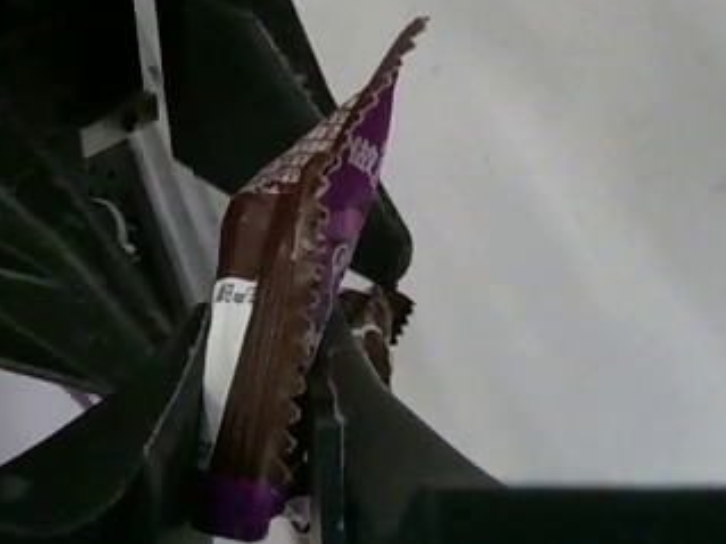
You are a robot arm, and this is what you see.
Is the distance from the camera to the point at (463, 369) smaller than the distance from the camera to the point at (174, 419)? No.
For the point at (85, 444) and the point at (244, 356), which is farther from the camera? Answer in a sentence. Of the two, the point at (85, 444) and the point at (244, 356), the farther is the point at (244, 356).
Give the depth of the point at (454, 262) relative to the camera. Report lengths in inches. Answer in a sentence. Relative to the camera, the point at (454, 262) sits at a depth of 15.7 in.
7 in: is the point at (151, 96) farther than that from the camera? Yes.
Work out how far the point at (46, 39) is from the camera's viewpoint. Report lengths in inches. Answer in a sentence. From the viewpoint of this photo, the point at (46, 39) is 7.7 in away.
